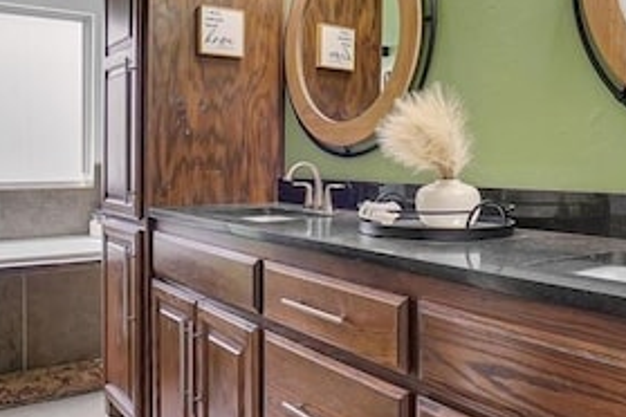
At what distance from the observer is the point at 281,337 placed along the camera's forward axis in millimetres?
1659

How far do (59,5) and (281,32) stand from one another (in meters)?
2.45

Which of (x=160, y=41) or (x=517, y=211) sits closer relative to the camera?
(x=517, y=211)

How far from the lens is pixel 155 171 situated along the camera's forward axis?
99.3 inches

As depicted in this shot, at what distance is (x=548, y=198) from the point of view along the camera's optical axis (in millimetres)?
1714

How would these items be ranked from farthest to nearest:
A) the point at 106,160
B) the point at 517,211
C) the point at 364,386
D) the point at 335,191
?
1. the point at 106,160
2. the point at 335,191
3. the point at 517,211
4. the point at 364,386

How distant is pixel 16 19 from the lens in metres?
4.44

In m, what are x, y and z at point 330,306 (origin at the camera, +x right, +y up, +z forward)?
(0.04, -0.21, 1.47)

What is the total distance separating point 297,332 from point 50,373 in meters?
2.49

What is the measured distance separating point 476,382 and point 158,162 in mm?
1711

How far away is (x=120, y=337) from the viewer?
2773 mm

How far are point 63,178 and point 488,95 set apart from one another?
3.55 metres

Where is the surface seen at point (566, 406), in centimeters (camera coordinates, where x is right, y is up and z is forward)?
(37, -29, 98)

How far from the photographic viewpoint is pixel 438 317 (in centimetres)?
120

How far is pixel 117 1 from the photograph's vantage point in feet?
9.02

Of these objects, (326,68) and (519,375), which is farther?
(326,68)

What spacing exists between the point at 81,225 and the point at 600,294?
4.19 meters

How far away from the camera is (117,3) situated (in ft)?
9.03

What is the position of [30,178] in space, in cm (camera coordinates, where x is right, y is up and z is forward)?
(-193, 22, 452)

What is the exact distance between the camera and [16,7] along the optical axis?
4.37 metres

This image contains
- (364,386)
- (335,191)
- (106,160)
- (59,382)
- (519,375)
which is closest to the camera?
(519,375)

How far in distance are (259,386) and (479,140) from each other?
0.93 metres

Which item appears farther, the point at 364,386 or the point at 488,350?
the point at 364,386
